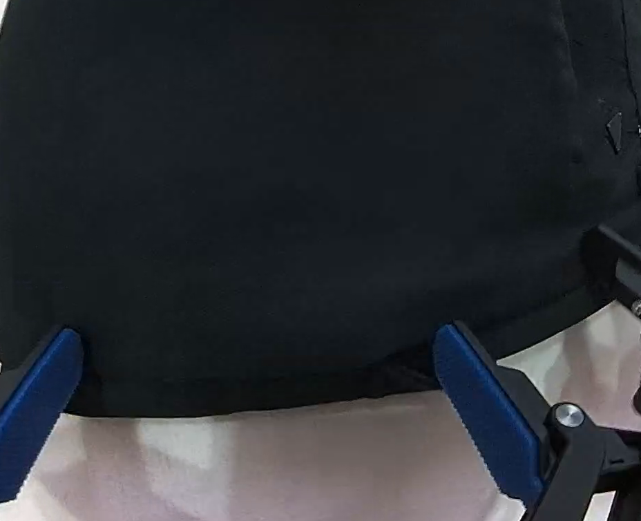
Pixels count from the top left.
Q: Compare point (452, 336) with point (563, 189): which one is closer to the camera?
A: point (452, 336)
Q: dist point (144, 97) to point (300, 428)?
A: 10.7 centimetres
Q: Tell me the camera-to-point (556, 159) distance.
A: 13.2 centimetres
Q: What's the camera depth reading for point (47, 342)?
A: 8.9 centimetres
